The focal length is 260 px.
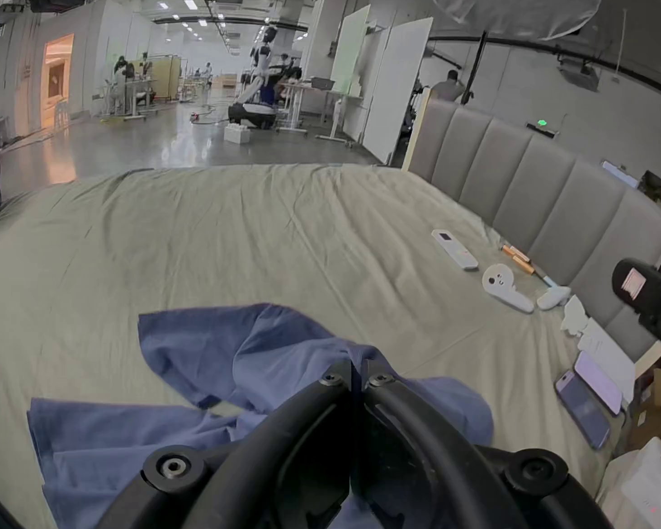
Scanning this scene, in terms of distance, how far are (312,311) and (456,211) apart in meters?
0.629

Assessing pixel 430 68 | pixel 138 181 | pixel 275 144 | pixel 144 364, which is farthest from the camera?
pixel 430 68

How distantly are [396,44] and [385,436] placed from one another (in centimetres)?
344.0

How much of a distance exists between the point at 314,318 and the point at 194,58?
276.33 inches

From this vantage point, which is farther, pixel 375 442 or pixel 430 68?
pixel 430 68

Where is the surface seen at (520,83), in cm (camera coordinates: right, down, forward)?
(531.4, -517.8, 472.3)

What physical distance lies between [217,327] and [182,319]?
0.171ft

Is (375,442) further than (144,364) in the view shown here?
No

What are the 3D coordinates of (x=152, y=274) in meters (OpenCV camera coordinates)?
(-0.289, 0.020, 0.356)

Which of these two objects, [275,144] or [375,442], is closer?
[375,442]

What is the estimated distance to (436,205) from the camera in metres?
0.781

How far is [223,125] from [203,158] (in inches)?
64.78

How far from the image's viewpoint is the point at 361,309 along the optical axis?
38.8 centimetres

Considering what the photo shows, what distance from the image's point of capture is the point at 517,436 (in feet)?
0.757

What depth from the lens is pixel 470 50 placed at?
5338 millimetres

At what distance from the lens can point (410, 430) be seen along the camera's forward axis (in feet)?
0.206

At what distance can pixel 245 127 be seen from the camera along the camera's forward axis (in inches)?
103.20

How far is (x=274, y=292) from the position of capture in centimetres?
38.4

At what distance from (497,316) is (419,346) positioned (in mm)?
199

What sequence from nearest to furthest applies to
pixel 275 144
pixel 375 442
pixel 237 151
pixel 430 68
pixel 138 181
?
pixel 375 442 < pixel 138 181 < pixel 237 151 < pixel 275 144 < pixel 430 68

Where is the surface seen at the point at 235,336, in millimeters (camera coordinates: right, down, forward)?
(-121, 92, 309)

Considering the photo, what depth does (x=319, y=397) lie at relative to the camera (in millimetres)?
81

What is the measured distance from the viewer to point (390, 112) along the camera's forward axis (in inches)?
98.33
